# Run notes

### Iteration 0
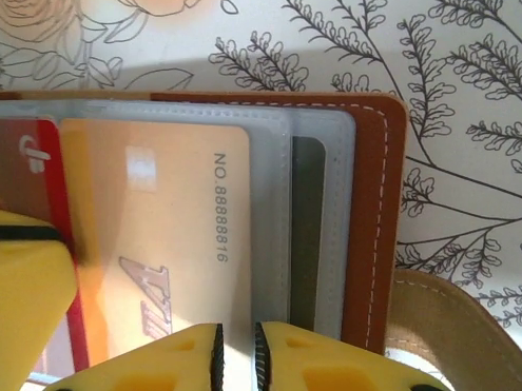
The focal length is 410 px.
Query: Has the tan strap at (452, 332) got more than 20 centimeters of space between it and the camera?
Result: no

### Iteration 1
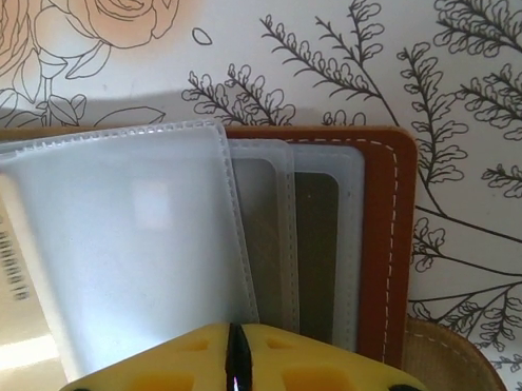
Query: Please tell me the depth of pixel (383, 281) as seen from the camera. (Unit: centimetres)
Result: approx. 8 centimeters
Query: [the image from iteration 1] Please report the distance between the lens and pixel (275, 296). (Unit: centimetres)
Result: approx. 9 centimeters

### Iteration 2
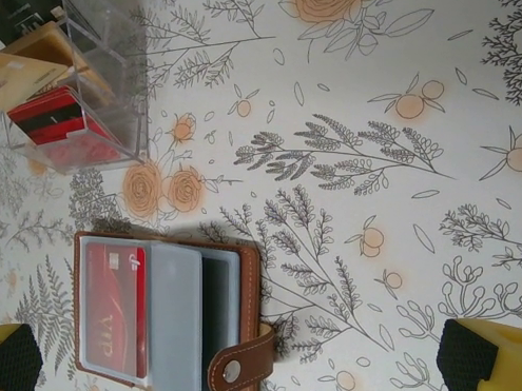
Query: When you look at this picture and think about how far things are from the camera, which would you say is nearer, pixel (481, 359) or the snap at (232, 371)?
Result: pixel (481, 359)
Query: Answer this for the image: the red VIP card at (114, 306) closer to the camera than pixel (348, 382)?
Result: no
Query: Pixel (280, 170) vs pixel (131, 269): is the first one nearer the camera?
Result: yes
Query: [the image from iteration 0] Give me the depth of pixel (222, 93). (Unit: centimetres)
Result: approx. 10 centimeters
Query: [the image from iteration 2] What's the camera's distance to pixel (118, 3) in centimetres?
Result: approx. 29 centimeters
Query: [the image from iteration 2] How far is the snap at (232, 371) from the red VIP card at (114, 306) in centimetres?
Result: approx. 12 centimeters
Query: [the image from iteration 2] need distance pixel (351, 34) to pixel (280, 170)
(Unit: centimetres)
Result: approx. 7 centimeters
